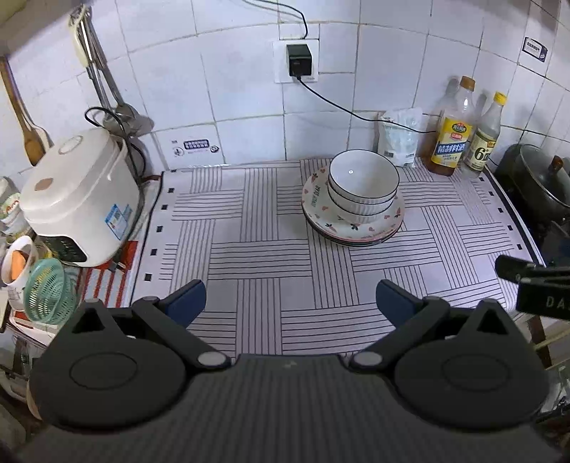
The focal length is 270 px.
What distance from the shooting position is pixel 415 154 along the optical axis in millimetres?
574

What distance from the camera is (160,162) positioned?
0.603m

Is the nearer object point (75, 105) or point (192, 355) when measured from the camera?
point (192, 355)

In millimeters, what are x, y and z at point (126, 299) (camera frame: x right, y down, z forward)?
(-310, 148, 434)

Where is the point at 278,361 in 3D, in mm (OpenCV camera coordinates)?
(-2, 34, 60)

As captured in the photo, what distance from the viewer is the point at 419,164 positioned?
61.3 centimetres

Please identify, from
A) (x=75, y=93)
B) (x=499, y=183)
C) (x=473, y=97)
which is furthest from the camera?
(x=499, y=183)

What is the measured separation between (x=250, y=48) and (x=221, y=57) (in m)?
0.056

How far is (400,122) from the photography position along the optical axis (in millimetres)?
524

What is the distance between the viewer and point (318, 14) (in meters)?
0.369

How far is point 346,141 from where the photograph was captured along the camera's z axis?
0.601 meters

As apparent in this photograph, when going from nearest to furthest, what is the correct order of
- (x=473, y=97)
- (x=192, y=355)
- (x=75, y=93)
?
1. (x=192, y=355)
2. (x=75, y=93)
3. (x=473, y=97)

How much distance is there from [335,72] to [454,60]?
0.918 feet

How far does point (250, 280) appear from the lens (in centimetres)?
45.6

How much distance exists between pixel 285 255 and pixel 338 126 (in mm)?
311

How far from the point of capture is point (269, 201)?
0.557 m

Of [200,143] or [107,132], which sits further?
[200,143]

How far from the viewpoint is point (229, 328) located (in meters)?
0.406

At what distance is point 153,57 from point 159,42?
0.032 meters

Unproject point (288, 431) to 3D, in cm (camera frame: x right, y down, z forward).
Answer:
(0.0, 3.9, 3.9)

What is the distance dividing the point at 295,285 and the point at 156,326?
0.383 metres

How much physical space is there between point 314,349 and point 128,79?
610 mm

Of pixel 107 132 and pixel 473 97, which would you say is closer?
pixel 107 132
